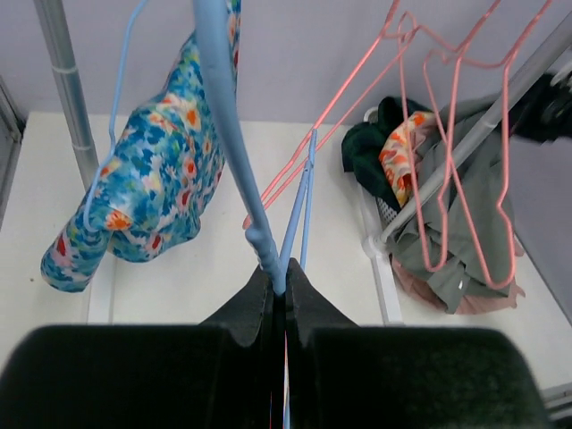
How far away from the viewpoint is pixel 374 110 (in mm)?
862

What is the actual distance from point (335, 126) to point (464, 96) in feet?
1.248

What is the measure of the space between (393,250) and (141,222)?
49.9 centimetres

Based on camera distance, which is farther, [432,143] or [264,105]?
[264,105]

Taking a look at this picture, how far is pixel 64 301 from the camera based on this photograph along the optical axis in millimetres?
540

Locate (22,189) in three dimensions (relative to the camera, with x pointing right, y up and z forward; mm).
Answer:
(-478, 52, 622)

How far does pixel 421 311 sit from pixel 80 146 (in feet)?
2.103

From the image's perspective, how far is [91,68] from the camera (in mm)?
666

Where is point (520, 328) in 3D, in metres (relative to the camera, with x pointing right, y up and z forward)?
(0.493, -0.234, 0.728)

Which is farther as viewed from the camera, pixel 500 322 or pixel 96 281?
pixel 500 322

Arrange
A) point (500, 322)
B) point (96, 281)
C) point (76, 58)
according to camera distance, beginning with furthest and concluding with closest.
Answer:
point (500, 322), point (76, 58), point (96, 281)

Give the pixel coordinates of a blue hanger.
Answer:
(222,134)

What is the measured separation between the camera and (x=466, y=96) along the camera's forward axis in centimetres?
95.1

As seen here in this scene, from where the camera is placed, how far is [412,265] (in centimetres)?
66.8

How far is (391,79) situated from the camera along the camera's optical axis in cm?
84.5

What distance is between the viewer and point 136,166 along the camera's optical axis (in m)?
0.329

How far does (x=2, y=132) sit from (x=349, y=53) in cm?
72.0

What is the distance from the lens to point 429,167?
64.5 cm
